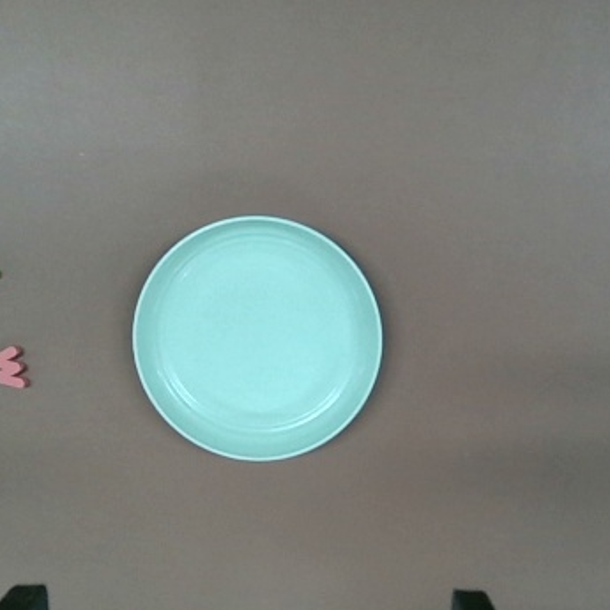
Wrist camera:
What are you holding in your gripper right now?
I'm not holding anything; my gripper looks open and empty.

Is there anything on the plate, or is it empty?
The plate is empty.

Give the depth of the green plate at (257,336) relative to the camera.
The depth of the green plate at (257,336) is 22.2 in.

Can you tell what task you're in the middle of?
It isn't clear from this view, though I may be about to pick something up or put something down.

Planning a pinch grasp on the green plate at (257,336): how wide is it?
The width of the green plate at (257,336) is 7.8 in.

